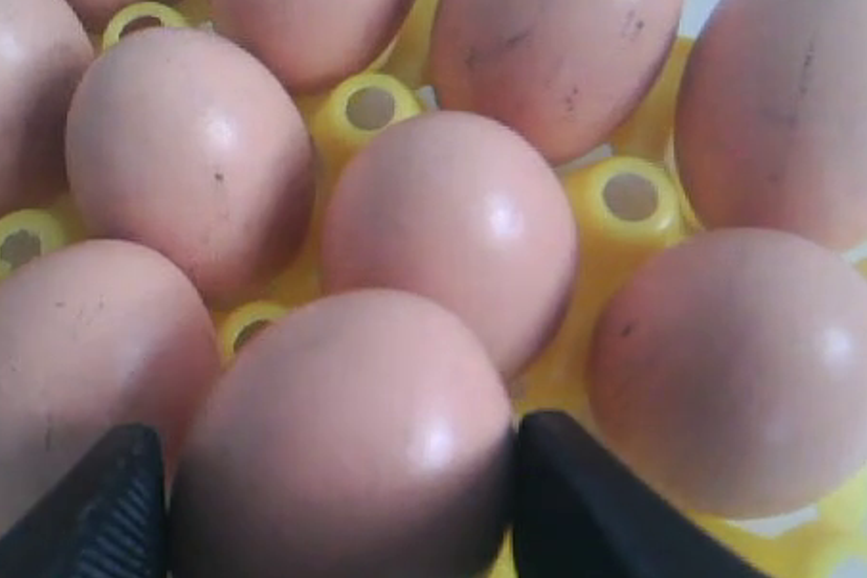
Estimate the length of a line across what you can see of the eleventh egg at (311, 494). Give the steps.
Actual size ≈ 4.0 cm
Edge pixels: (173, 489), (508, 502)
Size in pixels = √((508 − 173)² + (502 − 489)²) = 335 px
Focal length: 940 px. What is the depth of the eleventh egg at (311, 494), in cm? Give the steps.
Distance = focal length × actual size / size in pixels = 940 × 4.0 / 335 = 11.2 cm
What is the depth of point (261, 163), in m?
0.153
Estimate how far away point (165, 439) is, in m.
0.134
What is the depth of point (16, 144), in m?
0.166
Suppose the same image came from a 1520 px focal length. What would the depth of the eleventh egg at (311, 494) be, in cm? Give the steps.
Distance = focal length × actual size / size in pixels = 1520 × 4.0 / 335 = 18.1 cm
